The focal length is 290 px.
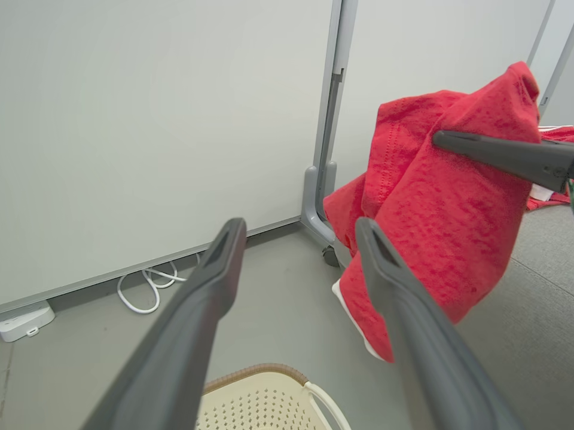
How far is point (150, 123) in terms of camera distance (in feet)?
1.838

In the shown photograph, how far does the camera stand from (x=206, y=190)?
2.270ft

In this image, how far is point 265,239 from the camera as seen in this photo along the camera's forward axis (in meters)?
0.928

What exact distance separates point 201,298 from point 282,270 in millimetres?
751

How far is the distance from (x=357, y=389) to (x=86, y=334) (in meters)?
0.558

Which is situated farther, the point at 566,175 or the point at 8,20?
the point at 8,20

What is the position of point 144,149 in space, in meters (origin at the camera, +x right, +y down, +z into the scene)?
(-0.274, -0.127, 0.577)

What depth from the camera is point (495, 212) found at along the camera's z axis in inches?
6.54

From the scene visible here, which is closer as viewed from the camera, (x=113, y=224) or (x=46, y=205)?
(x=46, y=205)

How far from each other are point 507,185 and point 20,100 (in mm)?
626

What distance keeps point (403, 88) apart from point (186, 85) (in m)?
0.638

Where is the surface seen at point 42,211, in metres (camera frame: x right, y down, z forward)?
(-0.436, -0.007, 0.539)

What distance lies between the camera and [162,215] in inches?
26.24

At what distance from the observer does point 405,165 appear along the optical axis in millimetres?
205

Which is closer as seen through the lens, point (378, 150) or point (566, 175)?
point (566, 175)

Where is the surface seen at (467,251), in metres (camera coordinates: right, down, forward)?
(0.113, 0.023, 0.175)

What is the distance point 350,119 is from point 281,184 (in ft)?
0.904

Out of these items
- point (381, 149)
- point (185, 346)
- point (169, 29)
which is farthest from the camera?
point (169, 29)

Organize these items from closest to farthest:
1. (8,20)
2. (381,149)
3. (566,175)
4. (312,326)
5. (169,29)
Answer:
(566,175)
(381,149)
(8,20)
(169,29)
(312,326)

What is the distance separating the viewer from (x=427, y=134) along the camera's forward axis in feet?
0.642

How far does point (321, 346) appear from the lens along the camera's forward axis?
0.624 metres

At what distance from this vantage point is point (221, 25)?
534 millimetres

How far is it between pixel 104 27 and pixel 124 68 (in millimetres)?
64
